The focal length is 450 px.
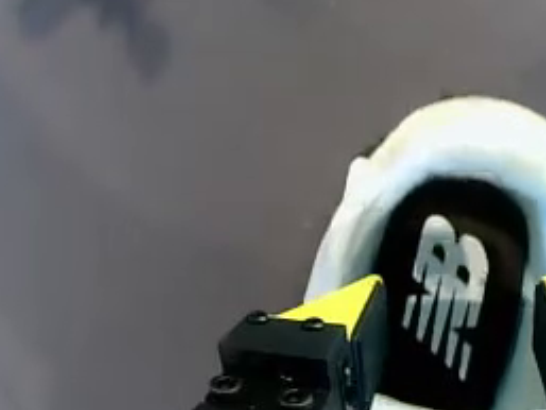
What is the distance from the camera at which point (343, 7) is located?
8.97 inches

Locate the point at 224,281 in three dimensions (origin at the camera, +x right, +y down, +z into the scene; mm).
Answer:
(-26, 38, 223)

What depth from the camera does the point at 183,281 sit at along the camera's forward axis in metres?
0.229

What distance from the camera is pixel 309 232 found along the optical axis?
0.707 feet

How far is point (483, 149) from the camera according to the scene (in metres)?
0.103

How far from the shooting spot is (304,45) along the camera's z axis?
230 mm

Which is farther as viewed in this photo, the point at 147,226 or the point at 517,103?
the point at 147,226

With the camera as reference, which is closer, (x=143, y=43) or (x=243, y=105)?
(x=243, y=105)

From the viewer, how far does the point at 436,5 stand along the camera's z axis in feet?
0.705

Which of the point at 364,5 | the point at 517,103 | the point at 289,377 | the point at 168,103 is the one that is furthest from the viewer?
the point at 168,103

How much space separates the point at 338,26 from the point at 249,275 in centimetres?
13.7

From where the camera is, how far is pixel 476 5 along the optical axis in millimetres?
209

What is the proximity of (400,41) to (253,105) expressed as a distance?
0.085 m

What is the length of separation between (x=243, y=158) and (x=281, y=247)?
0.048 metres

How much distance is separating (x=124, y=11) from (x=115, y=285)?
163 millimetres

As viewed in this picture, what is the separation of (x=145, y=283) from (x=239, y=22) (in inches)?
5.93

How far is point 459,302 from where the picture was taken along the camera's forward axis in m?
0.154

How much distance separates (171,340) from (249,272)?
60 millimetres

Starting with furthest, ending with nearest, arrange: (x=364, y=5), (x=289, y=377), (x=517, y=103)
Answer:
(x=364, y=5)
(x=517, y=103)
(x=289, y=377)

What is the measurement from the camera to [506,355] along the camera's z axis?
0.144 metres

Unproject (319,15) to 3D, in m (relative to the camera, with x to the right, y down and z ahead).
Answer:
(0.022, -0.102, 0.230)

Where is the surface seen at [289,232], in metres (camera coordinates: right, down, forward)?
(0.008, 0.013, 0.218)
